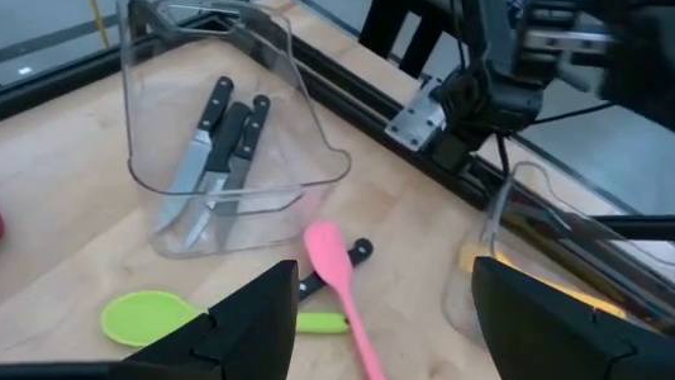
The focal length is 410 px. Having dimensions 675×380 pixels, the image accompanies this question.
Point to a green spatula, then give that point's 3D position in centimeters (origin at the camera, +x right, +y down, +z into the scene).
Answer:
[153,316], at (-14.0, 9.6, 31.2)

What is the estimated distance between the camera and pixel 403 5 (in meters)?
0.807

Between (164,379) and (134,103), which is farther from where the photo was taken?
(134,103)

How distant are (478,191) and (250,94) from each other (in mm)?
308

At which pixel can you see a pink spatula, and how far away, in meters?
(347, 304), 0.361 meters

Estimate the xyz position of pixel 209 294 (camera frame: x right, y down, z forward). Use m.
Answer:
(-0.108, 0.089, 0.347)

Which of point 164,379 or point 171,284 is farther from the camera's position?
point 171,284

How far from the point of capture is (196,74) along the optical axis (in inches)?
20.30

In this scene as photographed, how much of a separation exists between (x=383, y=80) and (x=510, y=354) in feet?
1.924

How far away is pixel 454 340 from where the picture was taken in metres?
0.386

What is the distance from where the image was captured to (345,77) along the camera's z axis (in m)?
0.577

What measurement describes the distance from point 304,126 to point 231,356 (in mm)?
466

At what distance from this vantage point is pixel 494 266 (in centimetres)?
9.6

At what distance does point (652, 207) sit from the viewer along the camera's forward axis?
91.45 inches

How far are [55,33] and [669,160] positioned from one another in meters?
3.615

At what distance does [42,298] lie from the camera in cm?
30.8

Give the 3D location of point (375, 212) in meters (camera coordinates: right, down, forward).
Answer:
(0.043, 0.025, 0.461)

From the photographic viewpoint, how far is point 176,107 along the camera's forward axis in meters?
0.470

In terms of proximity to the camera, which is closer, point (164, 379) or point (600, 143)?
point (164, 379)
